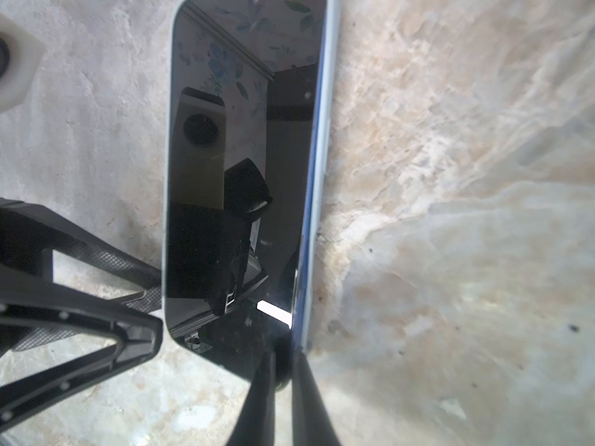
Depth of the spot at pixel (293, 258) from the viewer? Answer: 10.4 centimetres
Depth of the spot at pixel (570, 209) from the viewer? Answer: 7.9 centimetres
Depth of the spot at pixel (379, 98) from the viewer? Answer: 9.2 centimetres
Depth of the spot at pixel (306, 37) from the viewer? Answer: 9.8 centimetres
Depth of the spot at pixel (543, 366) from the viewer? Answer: 8.4 centimetres
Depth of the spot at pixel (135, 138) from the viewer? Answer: 13.1 centimetres
